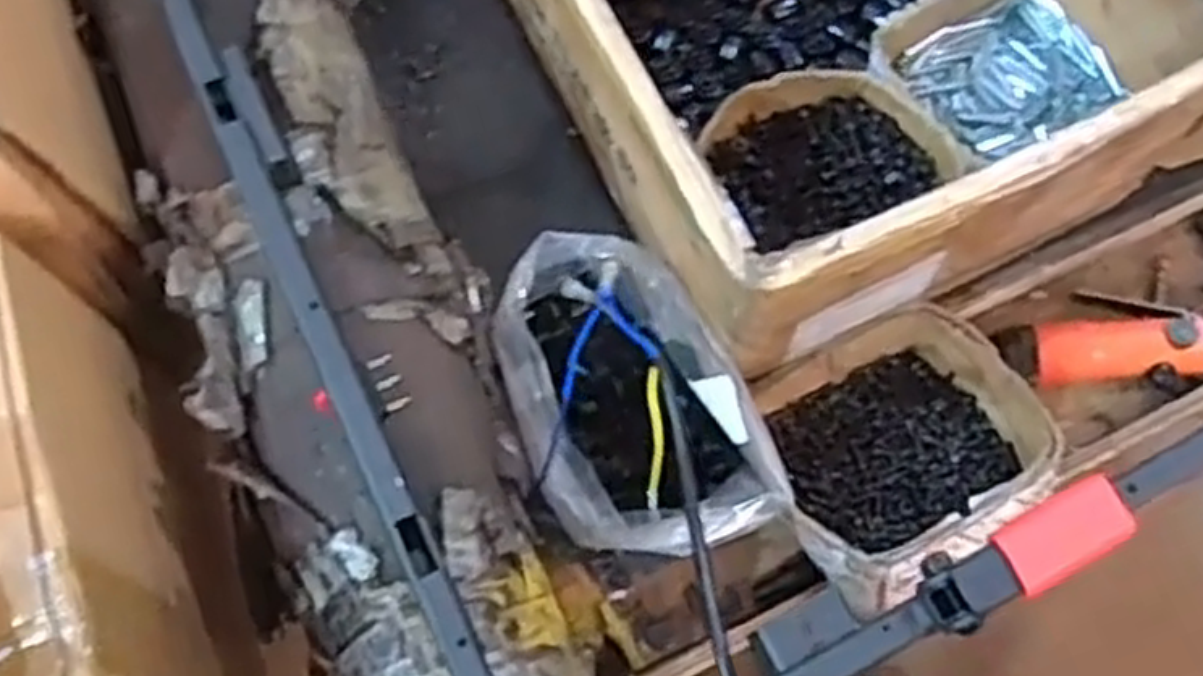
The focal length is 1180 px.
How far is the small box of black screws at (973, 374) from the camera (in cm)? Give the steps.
Edge pixels: (798, 543), (1027, 384)
True size: about 16.6 cm
Size in the image = sqrt((1027 - 798)^2 + (543 - 384)^2) = 279 px
Distance from the camera = focal length * true size / size in the image = 1180 * 16.6 / 279 = 70.2 cm
